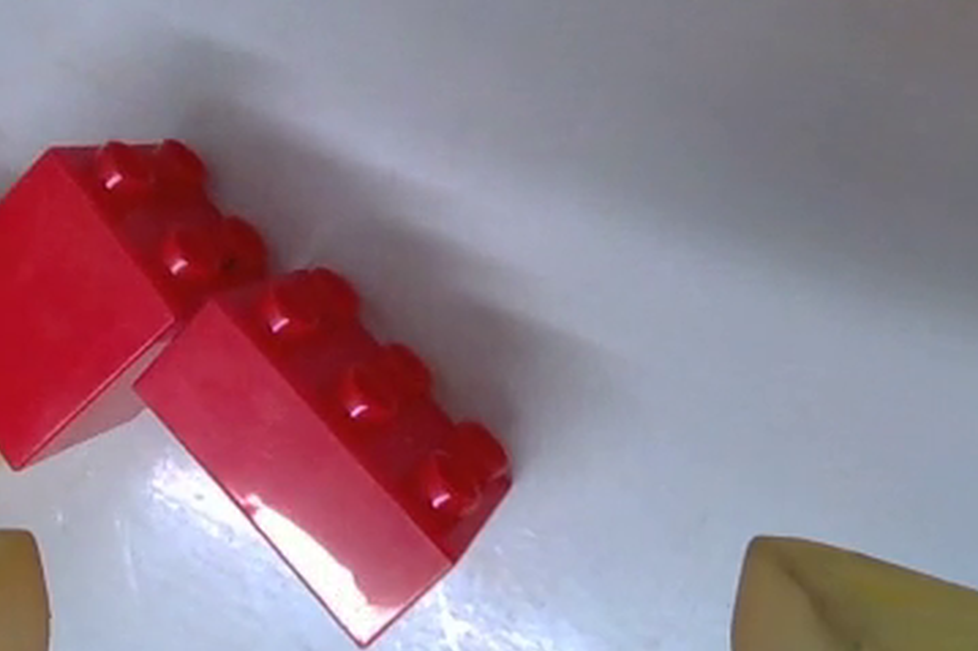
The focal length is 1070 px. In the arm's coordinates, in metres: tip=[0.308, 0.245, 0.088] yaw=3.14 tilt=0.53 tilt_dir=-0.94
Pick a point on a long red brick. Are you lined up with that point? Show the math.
Long red brick: at (341, 450)
Spot straight below the gripper: (546, 407)
Gap right in the picture ≈ -0.021 m
Gap up in the picture ≈ -0.001 m
Picture right, in the arm's axes = (cos(yaw), sin(yaw)) = (cos(3.14), sin(3.14)) = (-1.000, 0.002)
Picture up, in the arm's axes = (-sin(yaw), cos(yaw)) = (-0.002, -1.000)
Move = gap right · picture right + gap up · picture up = -0.021 · (-1.000, 0.002) + (-0.001) · (-0.002, -1.000) = (0.021, 0.001) m
Target = tip + move = (0.308, 0.245) + (0.021, 0.001) = (0.329, 0.246) m
Distance to move = √(0.021² + 0.001²) = 0.021 m
Lined up (within 0.02 m)? 0.021 ≥ 0.02, so no
